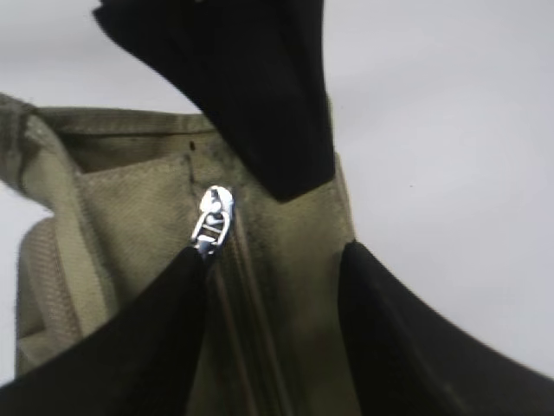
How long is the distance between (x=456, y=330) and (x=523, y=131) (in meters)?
0.384

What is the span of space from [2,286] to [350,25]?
1.171ft

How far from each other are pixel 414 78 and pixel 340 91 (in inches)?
3.04

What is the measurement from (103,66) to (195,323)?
306mm

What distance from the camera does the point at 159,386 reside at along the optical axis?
0.077 metres

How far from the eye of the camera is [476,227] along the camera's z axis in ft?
1.170

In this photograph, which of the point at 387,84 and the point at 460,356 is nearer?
the point at 460,356

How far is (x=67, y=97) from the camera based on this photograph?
33.8 centimetres

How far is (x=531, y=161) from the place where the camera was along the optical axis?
0.387 meters

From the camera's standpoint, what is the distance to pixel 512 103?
1.343ft

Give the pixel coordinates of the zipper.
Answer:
(238, 304)

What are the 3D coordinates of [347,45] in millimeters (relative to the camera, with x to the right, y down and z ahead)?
(64, -137, 398)

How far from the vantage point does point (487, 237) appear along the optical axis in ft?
1.167

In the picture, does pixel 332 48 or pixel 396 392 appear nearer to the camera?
pixel 396 392

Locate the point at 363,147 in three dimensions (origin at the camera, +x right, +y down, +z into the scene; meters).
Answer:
(0.073, -0.038, 0.363)

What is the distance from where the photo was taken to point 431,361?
67 mm

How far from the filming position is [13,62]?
33.7 centimetres

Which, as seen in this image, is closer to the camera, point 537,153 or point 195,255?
point 195,255
